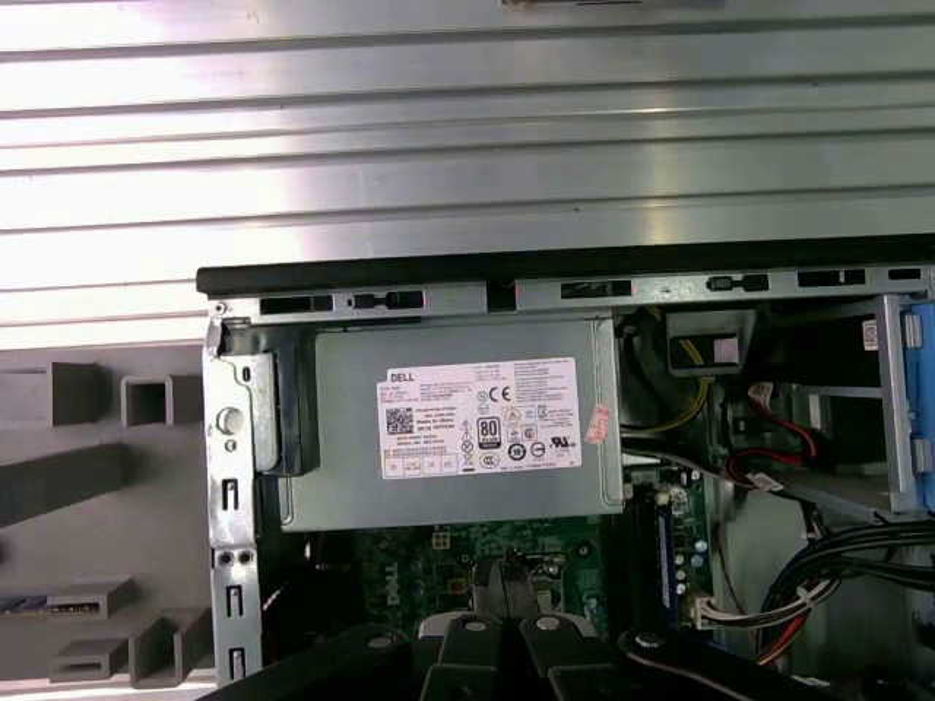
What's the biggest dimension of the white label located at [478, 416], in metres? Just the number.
0.077
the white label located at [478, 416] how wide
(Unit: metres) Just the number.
0.042
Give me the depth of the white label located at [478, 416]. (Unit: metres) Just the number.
0.225
